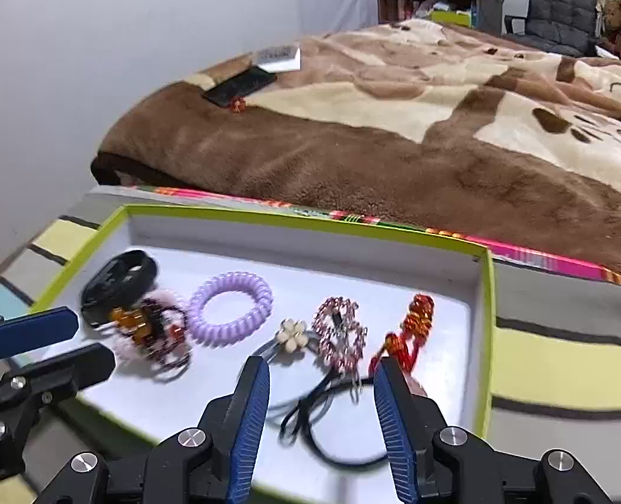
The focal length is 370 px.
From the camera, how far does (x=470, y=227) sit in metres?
0.361

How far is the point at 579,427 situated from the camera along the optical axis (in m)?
0.131

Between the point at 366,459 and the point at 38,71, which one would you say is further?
the point at 38,71

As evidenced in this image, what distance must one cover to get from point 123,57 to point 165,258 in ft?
4.460

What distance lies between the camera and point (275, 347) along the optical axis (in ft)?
0.634

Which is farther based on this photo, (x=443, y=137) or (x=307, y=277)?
(x=443, y=137)

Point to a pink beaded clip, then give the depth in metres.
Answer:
(339, 332), 0.189 metres

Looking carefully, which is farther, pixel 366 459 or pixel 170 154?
pixel 170 154

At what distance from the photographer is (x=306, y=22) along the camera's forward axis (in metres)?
1.716

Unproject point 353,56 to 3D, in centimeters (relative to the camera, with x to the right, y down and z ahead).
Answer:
(10.4, -49.3, 82.4)

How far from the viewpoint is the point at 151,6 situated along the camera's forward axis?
1137mm

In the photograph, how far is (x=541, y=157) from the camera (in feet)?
1.473

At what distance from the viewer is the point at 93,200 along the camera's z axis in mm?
364

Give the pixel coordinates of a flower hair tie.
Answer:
(292, 338)

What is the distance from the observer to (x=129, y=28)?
44.29 inches

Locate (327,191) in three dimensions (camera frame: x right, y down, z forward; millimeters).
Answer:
(20, -69, 416)

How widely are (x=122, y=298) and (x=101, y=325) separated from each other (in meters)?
0.027

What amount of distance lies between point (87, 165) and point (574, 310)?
1577 mm

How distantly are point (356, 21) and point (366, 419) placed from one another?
2365 mm

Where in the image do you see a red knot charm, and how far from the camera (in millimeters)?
(411, 328), 182 millimeters
